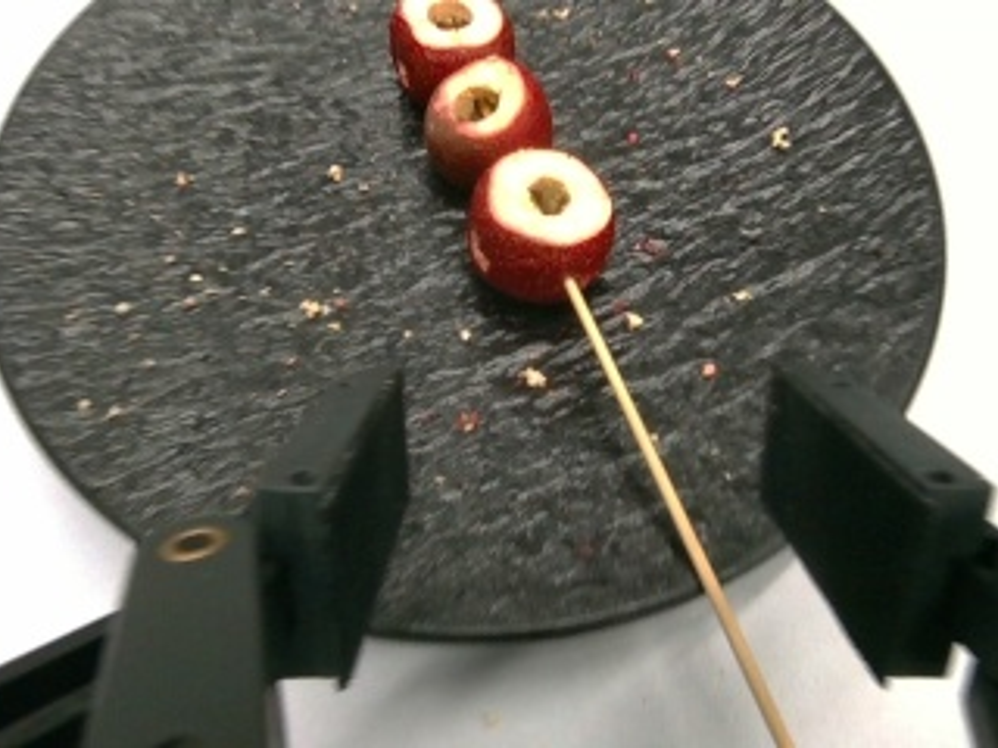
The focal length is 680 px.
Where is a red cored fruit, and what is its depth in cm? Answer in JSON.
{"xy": [541, 210], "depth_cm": 14.0}
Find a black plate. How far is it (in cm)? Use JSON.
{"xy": [173, 225], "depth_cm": 14.9}
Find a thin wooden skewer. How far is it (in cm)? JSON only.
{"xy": [700, 562], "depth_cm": 11.3}
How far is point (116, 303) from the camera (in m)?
0.14
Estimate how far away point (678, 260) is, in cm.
15.5
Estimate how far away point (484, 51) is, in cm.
16.2
